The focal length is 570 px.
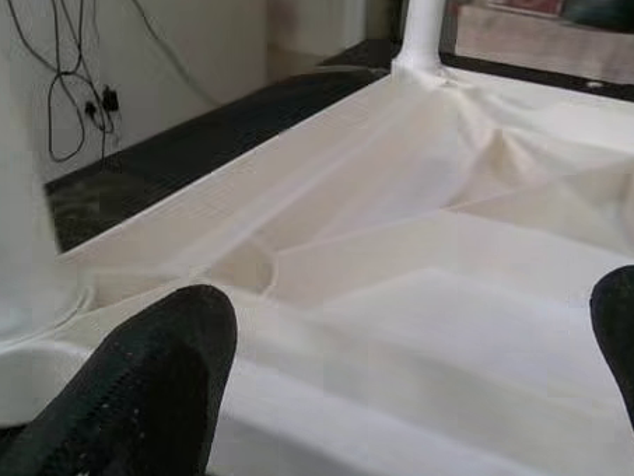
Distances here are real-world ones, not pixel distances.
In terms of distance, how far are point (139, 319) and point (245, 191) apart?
202mm

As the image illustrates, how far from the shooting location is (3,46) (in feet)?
0.548

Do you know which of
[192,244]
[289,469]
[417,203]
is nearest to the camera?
[289,469]

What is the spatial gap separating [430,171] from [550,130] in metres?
0.158

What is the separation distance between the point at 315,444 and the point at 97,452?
0.351 feet

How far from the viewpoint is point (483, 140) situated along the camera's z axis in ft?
1.420

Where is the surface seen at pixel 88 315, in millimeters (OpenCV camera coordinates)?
(-74, 25, 192)

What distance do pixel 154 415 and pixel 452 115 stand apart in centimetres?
45.5

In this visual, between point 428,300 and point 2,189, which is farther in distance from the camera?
point 428,300

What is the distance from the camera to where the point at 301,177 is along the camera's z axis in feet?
1.037

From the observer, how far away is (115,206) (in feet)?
1.162

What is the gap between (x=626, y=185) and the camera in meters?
0.376

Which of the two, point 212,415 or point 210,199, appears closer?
point 212,415

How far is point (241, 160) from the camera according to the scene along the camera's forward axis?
0.296 m

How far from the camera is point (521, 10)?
4.153 feet

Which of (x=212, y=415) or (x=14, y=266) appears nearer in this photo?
(x=212, y=415)

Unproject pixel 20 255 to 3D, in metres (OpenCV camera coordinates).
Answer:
(-0.088, 0.005, 0.179)

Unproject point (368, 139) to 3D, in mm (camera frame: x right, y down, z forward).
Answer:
(36, -68, 391)

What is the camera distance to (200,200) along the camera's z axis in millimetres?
262

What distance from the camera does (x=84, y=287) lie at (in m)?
0.199

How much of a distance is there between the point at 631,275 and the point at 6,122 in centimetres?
16.4

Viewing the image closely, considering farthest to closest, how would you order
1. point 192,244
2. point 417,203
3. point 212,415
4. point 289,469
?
point 417,203, point 192,244, point 289,469, point 212,415

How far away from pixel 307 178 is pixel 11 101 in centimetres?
17.0
